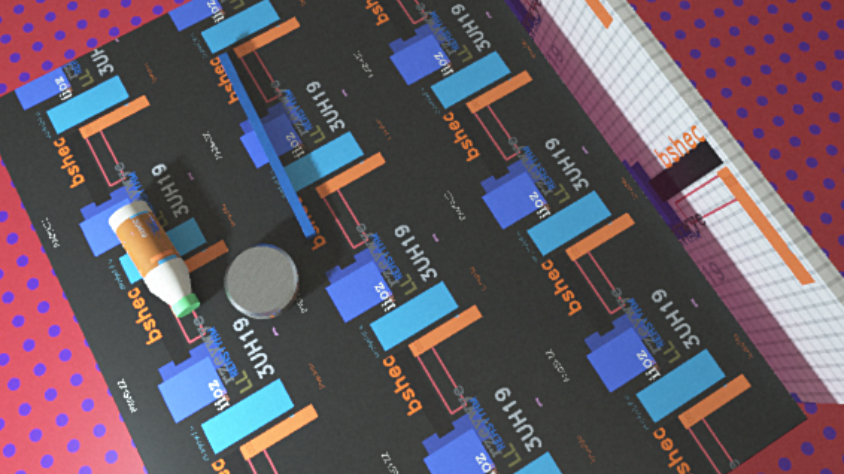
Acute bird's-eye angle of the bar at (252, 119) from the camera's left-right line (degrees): 62
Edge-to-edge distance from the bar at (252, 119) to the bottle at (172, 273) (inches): 6
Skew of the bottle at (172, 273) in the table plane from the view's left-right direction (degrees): 54
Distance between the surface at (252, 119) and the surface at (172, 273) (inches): 8
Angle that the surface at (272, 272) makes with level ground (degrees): 0
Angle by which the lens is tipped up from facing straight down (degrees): 13
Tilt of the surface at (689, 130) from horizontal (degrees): 90
